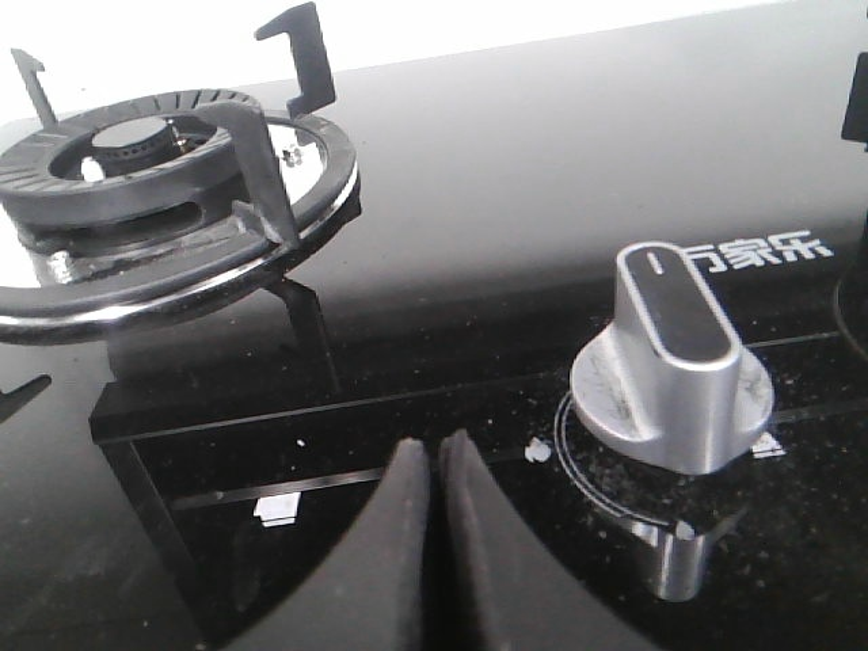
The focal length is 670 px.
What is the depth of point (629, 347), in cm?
14.6
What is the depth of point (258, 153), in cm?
22.8
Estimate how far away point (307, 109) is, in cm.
35.2
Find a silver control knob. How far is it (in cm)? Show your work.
Pixel: (667, 360)
Opposite edges: (614, 308), (723, 467)
Apparent span = √((723 - 614)² + (467 - 308)²) = 193 px
Physical span ≈ 4.0 cm
Depth = focal length × physical span / apparent span = 670 × 4.0 / 193 = 13.9 cm
